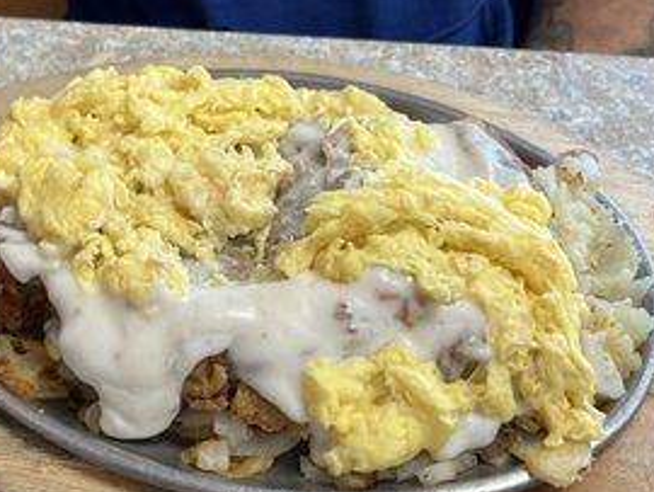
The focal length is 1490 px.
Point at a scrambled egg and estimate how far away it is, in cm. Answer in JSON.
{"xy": [400, 219], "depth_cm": 45.3}
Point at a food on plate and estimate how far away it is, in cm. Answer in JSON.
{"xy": [294, 279], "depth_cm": 44.8}
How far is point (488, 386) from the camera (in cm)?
43.4
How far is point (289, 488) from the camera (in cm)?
44.1
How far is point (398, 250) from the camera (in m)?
0.445
